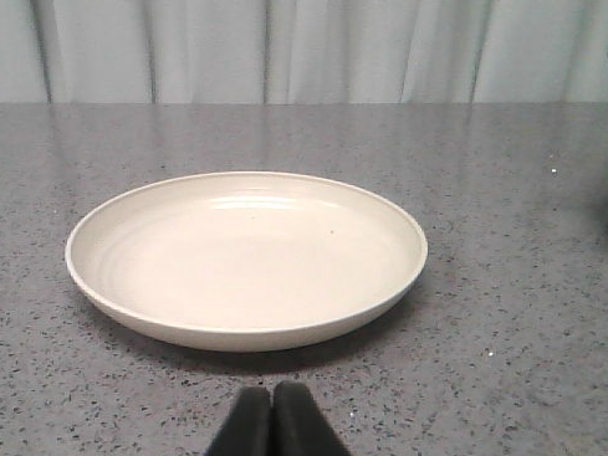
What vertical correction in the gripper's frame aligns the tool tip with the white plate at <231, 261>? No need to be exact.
It's 6 cm down.
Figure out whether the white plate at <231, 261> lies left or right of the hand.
Pretty sure it's left.
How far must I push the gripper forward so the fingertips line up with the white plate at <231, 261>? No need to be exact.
I'd say 24 cm.
